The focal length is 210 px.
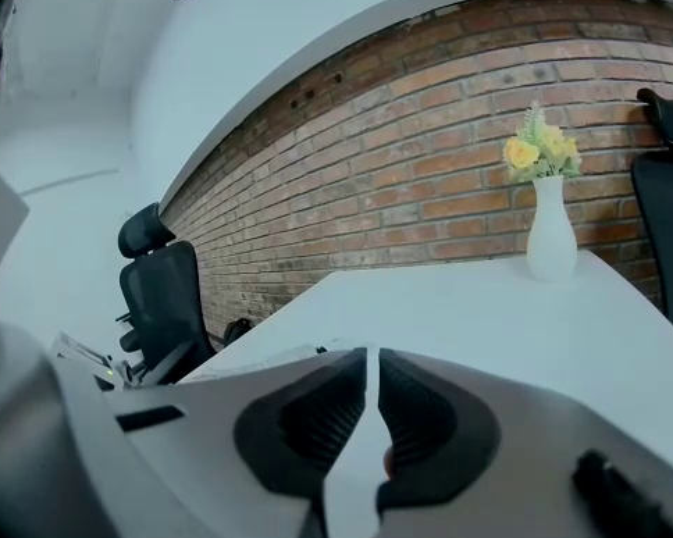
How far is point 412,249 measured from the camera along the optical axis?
59.9 centimetres

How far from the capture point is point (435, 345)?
29.4 centimetres

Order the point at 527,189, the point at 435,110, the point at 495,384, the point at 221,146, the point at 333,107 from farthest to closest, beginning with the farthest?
the point at 221,146 → the point at 333,107 → the point at 435,110 → the point at 527,189 → the point at 495,384

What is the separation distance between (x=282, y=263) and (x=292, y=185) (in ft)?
1.191

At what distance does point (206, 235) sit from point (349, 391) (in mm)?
1610

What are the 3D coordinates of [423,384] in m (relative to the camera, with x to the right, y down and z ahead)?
(0.033, 0.047, 0.074)

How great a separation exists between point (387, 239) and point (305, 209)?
1.113ft

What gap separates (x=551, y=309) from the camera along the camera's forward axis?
23.8cm

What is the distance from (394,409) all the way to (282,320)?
0.481 meters

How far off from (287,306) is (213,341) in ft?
6.604

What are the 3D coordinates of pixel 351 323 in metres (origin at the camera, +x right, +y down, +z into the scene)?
(0.029, 0.114, 0.439)

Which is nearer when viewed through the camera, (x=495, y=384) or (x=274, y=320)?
(x=495, y=384)

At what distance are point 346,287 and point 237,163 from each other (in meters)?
0.817

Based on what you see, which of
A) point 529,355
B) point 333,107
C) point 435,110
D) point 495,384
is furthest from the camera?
point 333,107

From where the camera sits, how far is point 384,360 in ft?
0.334

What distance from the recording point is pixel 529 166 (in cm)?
22.3

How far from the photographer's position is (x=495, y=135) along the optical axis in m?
0.355

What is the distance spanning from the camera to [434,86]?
0.383m

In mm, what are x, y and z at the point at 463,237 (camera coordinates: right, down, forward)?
(342, -82, 499)

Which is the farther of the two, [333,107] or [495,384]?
[333,107]

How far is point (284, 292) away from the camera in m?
1.061

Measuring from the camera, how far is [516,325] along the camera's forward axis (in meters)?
0.252
